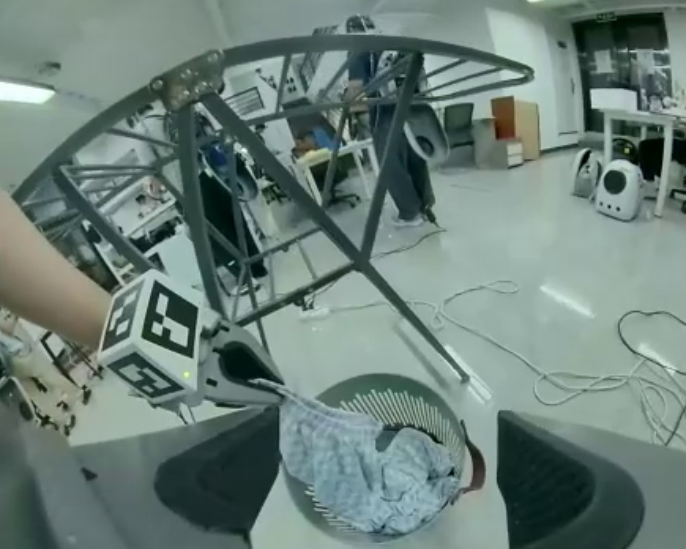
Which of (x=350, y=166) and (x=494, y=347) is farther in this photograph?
(x=350, y=166)

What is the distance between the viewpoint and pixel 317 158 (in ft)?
7.997

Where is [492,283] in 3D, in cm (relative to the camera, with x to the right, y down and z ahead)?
(72.1, 3.1, 100.5)

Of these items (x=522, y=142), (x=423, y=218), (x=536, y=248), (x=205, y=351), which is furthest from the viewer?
(x=522, y=142)

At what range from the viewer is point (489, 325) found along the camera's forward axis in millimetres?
805

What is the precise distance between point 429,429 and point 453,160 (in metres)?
4.245

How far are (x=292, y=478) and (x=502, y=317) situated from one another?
2.947 ft

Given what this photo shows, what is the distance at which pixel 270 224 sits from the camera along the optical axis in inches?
141.68

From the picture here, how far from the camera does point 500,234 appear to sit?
1.359 metres

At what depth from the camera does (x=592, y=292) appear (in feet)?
2.256

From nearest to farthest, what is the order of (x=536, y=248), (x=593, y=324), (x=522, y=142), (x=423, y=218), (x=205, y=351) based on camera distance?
(x=205, y=351), (x=593, y=324), (x=536, y=248), (x=423, y=218), (x=522, y=142)

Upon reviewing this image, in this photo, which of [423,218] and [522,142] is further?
[522,142]

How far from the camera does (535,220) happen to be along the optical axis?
136.5 cm

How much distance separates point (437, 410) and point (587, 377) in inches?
22.06

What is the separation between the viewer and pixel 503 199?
1848 mm

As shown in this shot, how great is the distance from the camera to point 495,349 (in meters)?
0.707

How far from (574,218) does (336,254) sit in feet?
6.126

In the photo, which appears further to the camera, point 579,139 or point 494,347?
point 579,139

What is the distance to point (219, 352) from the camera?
240 millimetres

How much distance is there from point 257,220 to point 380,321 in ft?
10.015

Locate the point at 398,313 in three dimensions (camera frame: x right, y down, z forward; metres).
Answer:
(0.259, 0.182, 1.090)

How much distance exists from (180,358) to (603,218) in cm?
219.9

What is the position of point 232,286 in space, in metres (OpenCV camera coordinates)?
(-1.103, 0.104, 2.336)
